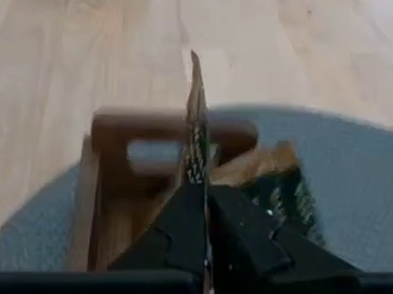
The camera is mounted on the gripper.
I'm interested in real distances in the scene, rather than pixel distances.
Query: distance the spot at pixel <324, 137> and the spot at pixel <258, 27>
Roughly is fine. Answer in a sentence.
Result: The spot at pixel <324, 137> and the spot at pixel <258, 27> are 13 cm apart.
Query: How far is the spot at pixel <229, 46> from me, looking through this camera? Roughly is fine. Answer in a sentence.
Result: Measured from the camera, the spot at pixel <229, 46> is 31 cm away.
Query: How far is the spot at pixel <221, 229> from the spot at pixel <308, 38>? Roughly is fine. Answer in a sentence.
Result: The segment joining the spot at pixel <221, 229> and the spot at pixel <308, 38> has a length of 29 cm.
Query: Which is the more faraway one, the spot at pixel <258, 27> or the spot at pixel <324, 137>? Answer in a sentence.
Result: When the spot at pixel <258, 27> and the spot at pixel <324, 137> are compared by camera distance, the farther is the spot at pixel <258, 27>.
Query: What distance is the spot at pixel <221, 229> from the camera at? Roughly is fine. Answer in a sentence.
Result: From the viewpoint of this photo, the spot at pixel <221, 229> is 8 cm away.
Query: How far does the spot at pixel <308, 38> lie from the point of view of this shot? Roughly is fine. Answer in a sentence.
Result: Along the camera's viewing axis, the spot at pixel <308, 38> is 33 cm out.
